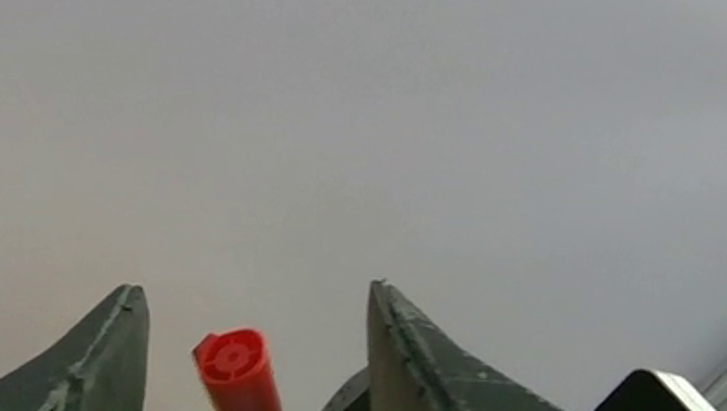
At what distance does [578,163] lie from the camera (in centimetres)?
78.6

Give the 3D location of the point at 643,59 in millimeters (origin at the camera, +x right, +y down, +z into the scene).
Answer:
(259, -137, 778)

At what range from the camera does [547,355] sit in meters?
0.802

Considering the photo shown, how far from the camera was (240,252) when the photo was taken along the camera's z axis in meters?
0.784

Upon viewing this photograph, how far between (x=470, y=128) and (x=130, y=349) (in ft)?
2.236

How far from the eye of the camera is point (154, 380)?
0.793 m

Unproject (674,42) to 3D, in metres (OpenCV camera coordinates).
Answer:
(0.287, -0.152, 0.778)

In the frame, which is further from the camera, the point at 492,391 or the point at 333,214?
the point at 333,214

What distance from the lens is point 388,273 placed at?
0.790m

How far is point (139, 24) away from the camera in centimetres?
76.1

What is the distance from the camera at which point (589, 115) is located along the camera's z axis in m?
0.782

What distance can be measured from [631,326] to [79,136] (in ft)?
1.884

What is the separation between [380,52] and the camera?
77.1cm

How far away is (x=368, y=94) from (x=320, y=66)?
53 mm

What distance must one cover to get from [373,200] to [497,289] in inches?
5.87

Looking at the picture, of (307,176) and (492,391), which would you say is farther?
(307,176)

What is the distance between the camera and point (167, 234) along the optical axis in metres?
0.780

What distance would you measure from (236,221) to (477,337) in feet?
0.864

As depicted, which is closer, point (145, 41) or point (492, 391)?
point (492, 391)

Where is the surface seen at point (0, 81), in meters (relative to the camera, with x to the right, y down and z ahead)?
(-0.369, -0.127, 0.761)

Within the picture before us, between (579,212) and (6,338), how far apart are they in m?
0.592
